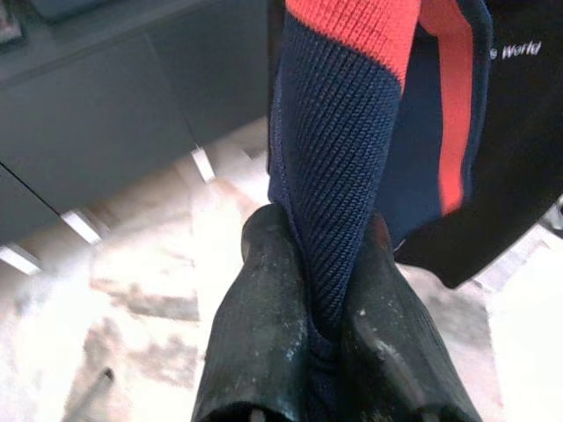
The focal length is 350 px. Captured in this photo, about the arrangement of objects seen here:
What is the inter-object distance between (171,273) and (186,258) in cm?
5.7

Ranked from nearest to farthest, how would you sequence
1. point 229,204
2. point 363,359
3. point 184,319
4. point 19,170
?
1. point 363,359
2. point 19,170
3. point 184,319
4. point 229,204

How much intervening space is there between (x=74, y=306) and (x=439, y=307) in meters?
0.923

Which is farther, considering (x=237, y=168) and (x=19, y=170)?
(x=237, y=168)

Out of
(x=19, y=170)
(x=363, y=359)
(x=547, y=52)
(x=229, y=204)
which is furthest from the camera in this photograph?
(x=229, y=204)

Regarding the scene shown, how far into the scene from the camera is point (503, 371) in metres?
0.720

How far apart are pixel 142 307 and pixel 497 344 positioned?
838mm

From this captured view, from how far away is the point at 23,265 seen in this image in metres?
0.970

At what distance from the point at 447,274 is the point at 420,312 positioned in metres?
0.811

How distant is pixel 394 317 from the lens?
0.057 metres

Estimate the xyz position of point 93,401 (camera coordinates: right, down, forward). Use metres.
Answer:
(-0.423, 0.425, 0.792)

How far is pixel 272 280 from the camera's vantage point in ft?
0.203

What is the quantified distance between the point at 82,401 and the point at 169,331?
233 millimetres

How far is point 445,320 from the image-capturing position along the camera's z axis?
789 mm

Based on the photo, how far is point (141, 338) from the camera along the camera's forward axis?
854mm

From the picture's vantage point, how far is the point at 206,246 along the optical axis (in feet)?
3.207

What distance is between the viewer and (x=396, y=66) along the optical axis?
0.058m

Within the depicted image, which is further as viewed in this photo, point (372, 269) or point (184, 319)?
point (184, 319)

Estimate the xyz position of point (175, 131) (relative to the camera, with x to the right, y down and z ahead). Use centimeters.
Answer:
(-25.5, -20.1, 85.4)

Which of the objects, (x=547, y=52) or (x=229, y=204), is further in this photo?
(x=229, y=204)

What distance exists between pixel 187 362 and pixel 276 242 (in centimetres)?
83.8

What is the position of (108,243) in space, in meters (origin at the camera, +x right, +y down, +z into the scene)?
(-0.505, 0.086, 1.031)

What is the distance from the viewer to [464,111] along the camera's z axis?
0.407 ft
